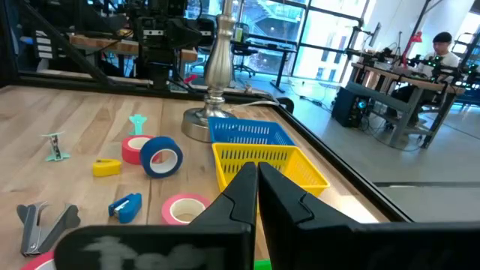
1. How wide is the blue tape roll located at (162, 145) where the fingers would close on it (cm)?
5.9
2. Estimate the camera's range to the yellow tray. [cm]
42.7
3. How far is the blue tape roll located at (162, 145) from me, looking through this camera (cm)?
35.8
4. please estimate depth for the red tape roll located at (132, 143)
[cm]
41.9
